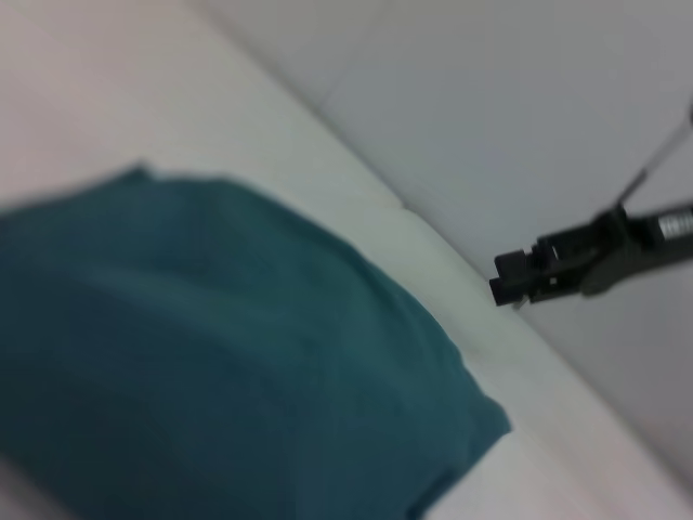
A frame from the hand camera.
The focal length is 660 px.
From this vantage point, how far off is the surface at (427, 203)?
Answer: That's 80.8 cm.
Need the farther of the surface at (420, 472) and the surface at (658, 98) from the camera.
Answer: The surface at (658, 98), by depth.
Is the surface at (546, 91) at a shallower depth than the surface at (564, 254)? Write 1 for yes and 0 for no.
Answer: 0
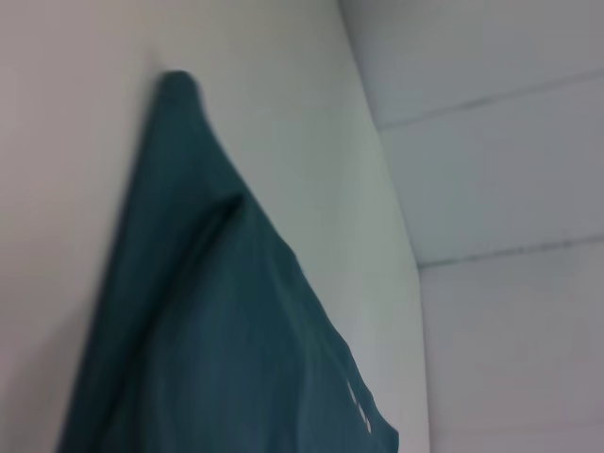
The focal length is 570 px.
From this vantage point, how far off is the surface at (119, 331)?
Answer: That's 22.2 cm.
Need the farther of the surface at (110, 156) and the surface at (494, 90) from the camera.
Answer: The surface at (494, 90), by depth.
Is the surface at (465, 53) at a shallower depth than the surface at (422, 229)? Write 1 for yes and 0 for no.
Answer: 1
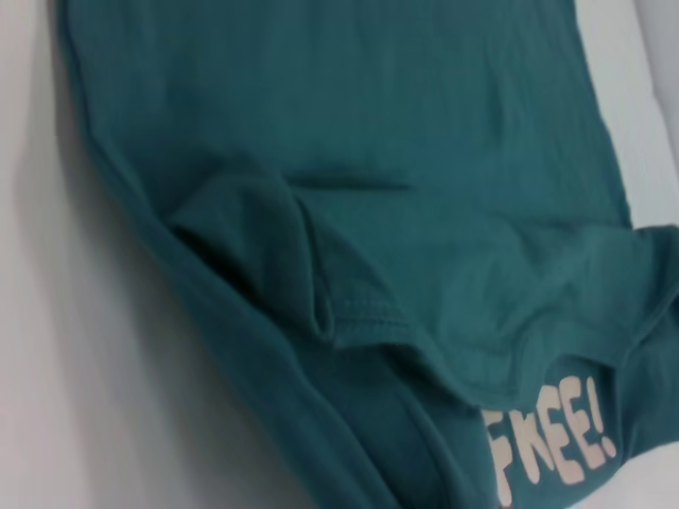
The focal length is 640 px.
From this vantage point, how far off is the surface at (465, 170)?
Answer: That's 36.1 cm.
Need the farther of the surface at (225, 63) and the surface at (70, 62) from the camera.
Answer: The surface at (225, 63), by depth.
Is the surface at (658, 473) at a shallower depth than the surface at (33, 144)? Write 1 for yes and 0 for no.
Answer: 0
